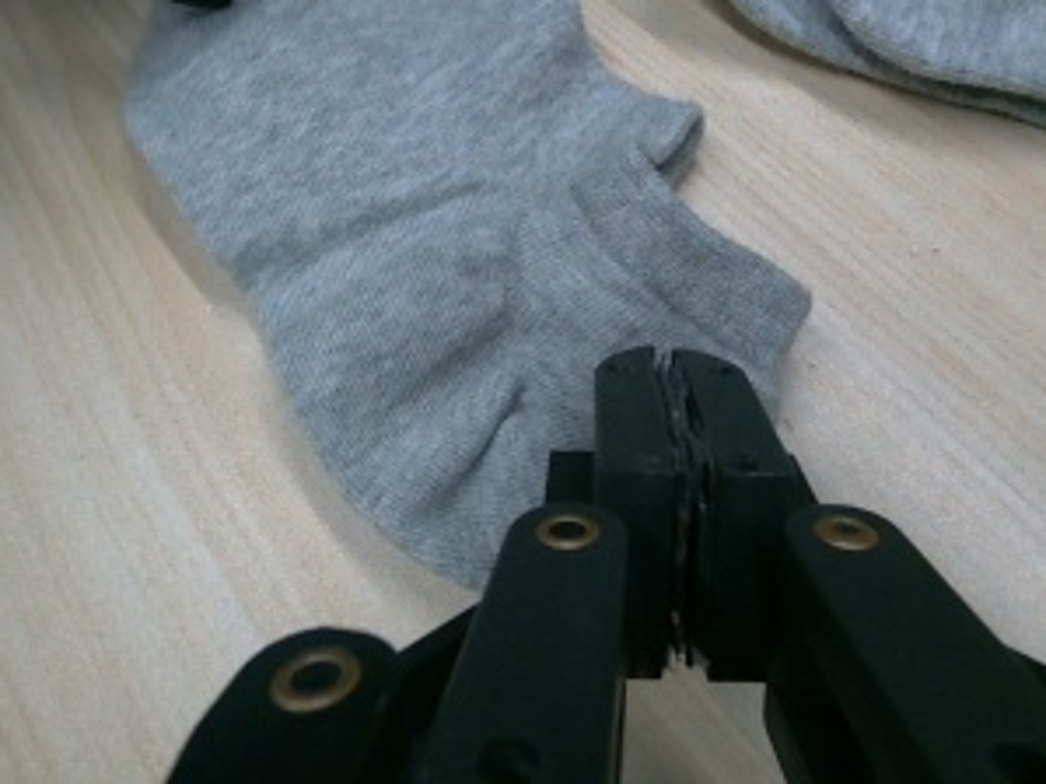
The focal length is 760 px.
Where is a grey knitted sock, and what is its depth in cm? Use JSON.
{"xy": [404, 152], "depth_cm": 11.9}
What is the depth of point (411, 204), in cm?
11.3
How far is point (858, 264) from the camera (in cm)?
12.8
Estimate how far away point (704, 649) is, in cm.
7.5
